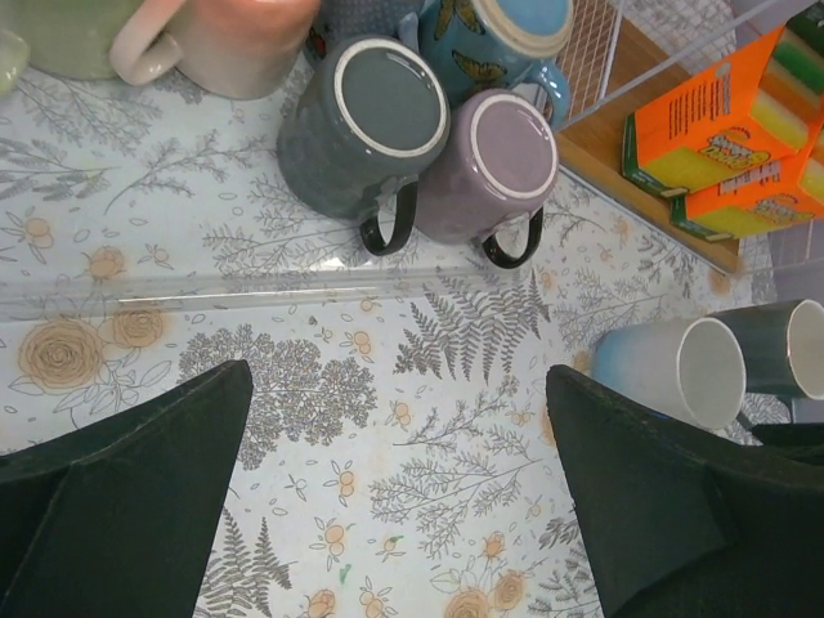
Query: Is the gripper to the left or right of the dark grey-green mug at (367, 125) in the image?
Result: right
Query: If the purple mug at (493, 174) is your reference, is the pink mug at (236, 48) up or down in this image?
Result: up
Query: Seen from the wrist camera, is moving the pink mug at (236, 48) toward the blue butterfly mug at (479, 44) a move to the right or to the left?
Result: right
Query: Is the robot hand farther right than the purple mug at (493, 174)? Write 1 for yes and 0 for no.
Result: 0
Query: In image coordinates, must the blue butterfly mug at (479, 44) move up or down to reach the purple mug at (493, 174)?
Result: down
